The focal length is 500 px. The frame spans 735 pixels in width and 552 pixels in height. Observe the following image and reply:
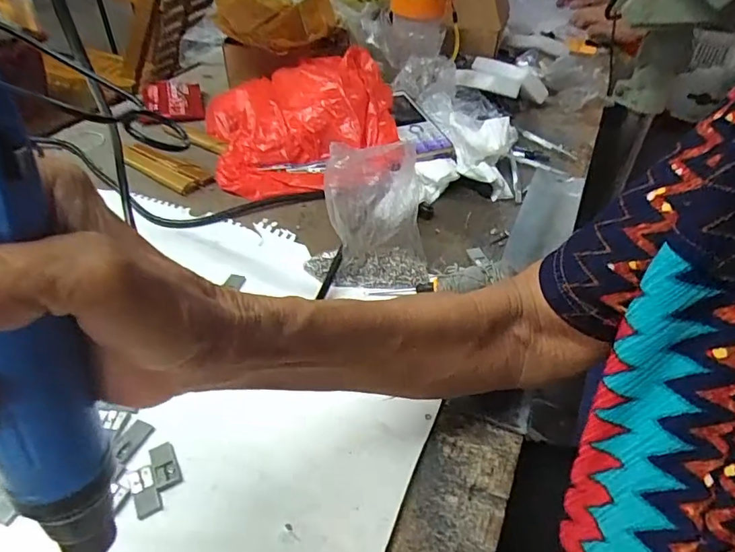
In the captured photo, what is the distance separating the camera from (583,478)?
25.5 centimetres

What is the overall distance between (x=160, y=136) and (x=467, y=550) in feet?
2.001

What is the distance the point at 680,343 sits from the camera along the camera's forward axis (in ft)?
0.708

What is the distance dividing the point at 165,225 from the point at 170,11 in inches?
48.87

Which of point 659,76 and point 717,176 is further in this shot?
point 659,76

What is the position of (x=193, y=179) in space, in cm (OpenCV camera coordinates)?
(-19.2, -10.6, 55.5)

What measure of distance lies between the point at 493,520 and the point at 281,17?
76.8cm

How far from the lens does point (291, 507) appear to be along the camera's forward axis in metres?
0.277

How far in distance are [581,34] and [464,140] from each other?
50.9 cm

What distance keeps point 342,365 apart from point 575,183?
411mm

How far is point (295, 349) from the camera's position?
0.205 metres

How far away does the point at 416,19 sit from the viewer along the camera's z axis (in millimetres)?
660

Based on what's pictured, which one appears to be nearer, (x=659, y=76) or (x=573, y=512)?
(x=573, y=512)

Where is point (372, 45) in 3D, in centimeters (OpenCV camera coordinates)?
(0.7, -30.0, 65.5)

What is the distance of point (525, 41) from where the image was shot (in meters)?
0.800

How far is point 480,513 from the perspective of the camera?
282 mm

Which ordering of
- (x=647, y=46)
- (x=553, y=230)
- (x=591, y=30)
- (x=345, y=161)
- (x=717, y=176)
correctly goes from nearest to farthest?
(x=717, y=176)
(x=345, y=161)
(x=553, y=230)
(x=647, y=46)
(x=591, y=30)

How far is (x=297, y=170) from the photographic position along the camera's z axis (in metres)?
0.565

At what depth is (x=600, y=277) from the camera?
240 mm

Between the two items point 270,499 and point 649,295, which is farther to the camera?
point 270,499

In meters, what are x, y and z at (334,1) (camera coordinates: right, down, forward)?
(-0.055, -0.463, 0.850)

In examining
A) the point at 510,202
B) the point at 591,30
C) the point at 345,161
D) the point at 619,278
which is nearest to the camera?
the point at 619,278

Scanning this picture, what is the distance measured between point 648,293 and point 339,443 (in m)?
0.188
